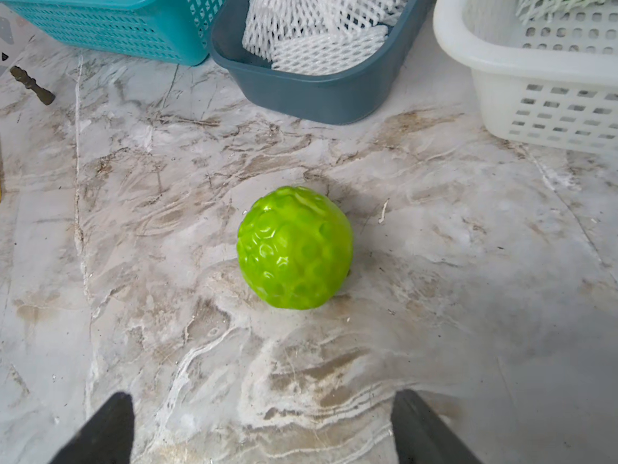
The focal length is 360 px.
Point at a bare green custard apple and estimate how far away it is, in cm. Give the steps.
Position in the image: (294, 248)
Edge pixels: (237, 248), (353, 248)
Size in the image = 353 − 237 = 116 px
Physical size ≈ 7.0 cm
Distance from the camera = focal length × physical size / size in the image = 360 × 7.0 / 116 = 21.7 cm
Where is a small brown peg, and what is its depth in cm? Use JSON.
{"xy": [32, 85], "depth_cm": 45.4}
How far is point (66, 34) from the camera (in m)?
0.467
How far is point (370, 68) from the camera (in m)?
0.239
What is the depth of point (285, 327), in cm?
24.9
